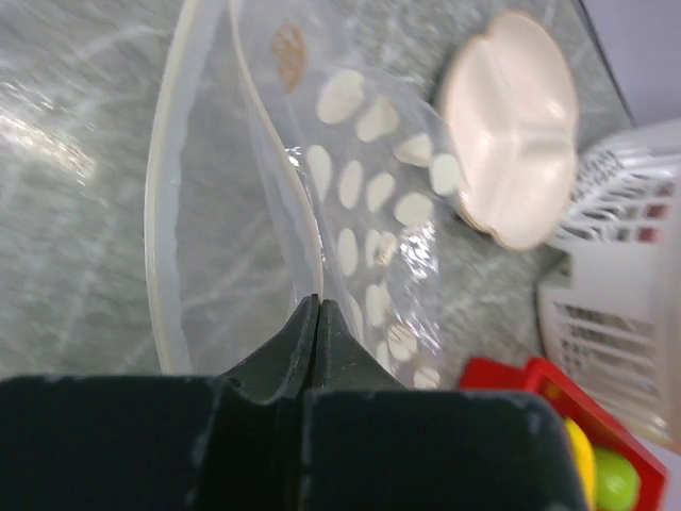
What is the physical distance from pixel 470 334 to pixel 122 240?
0.327 meters

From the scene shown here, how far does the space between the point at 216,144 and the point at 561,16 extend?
1.443 feet

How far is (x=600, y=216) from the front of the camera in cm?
42.6

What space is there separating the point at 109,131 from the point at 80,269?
0.076m

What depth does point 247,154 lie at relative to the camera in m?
0.267

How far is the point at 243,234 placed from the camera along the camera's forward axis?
10.69 inches

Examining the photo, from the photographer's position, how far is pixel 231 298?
271 millimetres

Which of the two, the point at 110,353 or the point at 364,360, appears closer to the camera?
the point at 364,360

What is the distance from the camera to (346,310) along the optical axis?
0.321 meters

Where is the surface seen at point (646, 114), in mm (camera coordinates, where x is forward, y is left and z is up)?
(594, -443, 207)

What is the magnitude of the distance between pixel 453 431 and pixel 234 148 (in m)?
0.257

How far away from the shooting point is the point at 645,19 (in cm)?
50.8

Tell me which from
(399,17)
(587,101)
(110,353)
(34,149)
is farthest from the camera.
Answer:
(587,101)

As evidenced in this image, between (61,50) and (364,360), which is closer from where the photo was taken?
(364,360)

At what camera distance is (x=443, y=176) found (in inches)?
13.44

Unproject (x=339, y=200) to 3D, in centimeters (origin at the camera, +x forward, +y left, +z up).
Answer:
(30.9, -0.1, 4.3)

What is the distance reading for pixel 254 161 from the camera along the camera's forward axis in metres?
0.271

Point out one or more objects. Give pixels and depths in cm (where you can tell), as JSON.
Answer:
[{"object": "zipper strip", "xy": [281, 155]}, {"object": "bag", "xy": [367, 203], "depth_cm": 32.4}]
